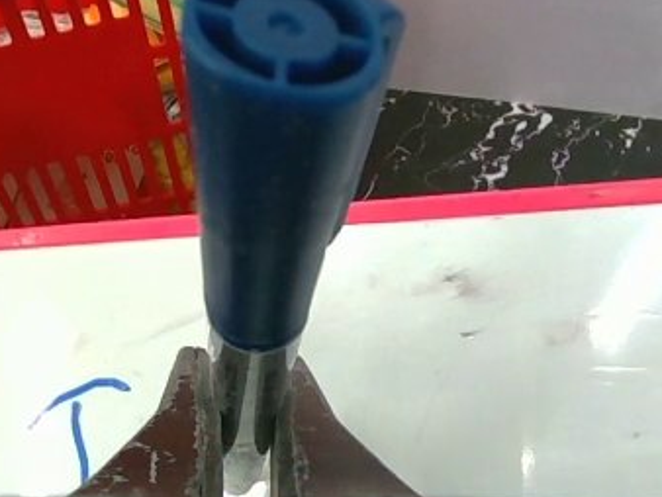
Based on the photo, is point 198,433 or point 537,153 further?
point 537,153

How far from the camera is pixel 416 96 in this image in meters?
0.678

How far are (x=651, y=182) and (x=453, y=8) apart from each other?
1.544 feet

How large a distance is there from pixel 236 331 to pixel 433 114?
0.589 metres

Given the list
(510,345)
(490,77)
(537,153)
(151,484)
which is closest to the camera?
(151,484)

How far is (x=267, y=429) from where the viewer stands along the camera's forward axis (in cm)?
11.8

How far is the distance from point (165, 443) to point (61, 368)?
4.68 inches

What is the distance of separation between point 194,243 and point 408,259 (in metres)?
0.057

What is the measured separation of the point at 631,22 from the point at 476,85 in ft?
0.427

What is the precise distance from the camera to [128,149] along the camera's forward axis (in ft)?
1.515

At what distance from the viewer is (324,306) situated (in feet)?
0.637

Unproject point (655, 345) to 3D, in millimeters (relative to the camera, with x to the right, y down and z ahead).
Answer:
(75, 23, 183)

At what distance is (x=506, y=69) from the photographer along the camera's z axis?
0.635 metres

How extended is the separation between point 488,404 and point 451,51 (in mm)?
508

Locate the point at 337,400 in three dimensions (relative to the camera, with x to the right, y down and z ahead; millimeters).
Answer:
(1, 38, 190)

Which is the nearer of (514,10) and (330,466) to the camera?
(330,466)

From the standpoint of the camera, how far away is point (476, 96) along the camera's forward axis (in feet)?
2.174

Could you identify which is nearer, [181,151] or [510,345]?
[510,345]

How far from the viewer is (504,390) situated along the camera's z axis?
0.185 m

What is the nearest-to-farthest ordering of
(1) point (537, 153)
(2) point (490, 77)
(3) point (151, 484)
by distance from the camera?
(3) point (151, 484) → (1) point (537, 153) → (2) point (490, 77)

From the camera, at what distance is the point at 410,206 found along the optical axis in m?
0.195

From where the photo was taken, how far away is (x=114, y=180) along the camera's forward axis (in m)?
0.473

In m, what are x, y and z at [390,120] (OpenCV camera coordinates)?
(0.049, -0.107, 0.654)
